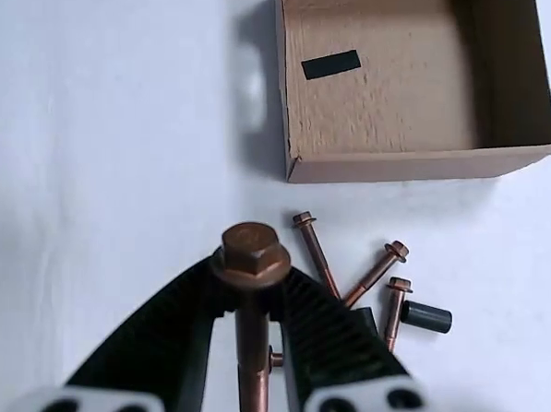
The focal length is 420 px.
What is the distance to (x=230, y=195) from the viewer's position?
0.348m

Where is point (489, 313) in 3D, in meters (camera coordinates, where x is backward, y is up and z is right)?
(-0.335, -0.086, 0.170)

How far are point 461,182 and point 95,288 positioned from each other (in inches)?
12.35

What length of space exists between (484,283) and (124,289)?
287 mm

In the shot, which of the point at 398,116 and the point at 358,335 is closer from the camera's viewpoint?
the point at 358,335

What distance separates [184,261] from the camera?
0.332 meters

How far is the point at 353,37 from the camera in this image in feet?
1.276

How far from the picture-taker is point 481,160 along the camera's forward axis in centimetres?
30.5

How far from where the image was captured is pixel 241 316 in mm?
126

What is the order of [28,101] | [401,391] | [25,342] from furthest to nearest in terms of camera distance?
[28,101]
[25,342]
[401,391]

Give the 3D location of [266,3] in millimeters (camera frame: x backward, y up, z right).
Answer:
(-396, 192, -9)

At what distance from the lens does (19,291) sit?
1.046 feet

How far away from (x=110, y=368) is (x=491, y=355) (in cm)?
32.5

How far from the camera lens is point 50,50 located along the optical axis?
14.61 inches

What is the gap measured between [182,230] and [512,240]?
27.5 cm

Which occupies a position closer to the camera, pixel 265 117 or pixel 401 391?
pixel 401 391

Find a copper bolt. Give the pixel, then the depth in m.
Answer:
(250,255), 0.116 m

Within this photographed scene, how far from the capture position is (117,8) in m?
0.385
